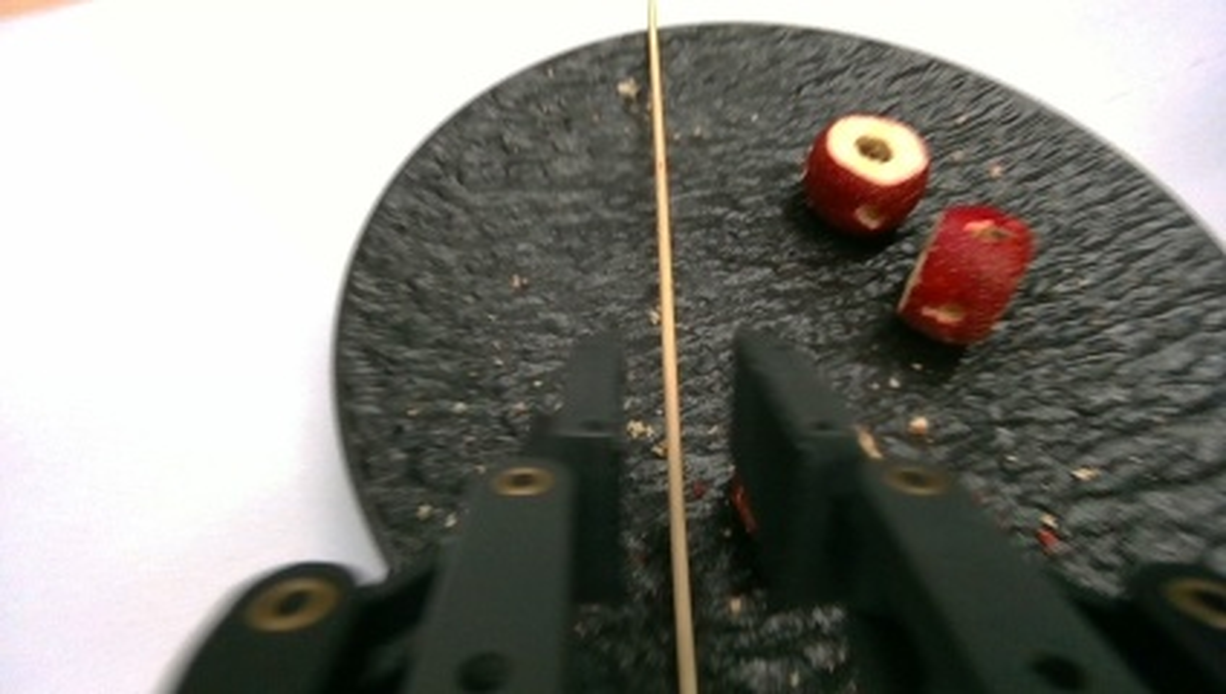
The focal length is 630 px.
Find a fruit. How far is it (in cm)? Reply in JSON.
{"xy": [866, 166], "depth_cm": 15.5}
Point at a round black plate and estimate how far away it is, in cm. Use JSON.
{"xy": [504, 258], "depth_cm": 15.1}
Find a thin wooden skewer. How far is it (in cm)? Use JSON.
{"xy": [683, 614], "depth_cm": 11.0}
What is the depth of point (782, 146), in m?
0.18
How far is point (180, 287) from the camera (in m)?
0.16
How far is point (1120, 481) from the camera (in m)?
0.13
